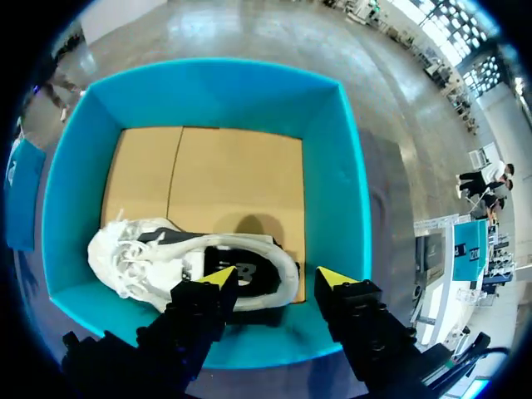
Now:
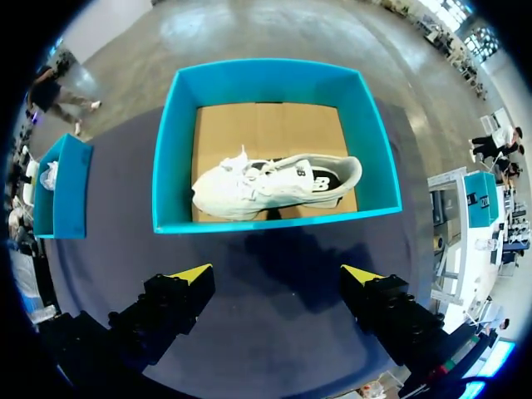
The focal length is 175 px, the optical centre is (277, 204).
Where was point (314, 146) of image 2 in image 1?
[255, 201]
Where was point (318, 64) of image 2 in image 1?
[270, 65]
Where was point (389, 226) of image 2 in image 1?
hidden
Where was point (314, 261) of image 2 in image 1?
hidden
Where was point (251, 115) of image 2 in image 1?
[174, 146]
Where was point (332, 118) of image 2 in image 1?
[293, 156]
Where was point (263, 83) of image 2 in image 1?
[189, 99]
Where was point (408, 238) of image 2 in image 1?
hidden
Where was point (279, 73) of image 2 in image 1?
[208, 83]
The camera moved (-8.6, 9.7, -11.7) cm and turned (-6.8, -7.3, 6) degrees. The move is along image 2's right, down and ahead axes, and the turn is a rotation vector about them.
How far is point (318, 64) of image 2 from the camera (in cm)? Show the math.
Same point in image 1: (270, 65)
Lens distortion: too large to triangulate
Estimated depth ≈ 24.9 cm
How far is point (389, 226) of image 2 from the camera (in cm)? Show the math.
Same point in image 1: hidden, so can't triangulate
Estimated depth ≈ 37.6 cm
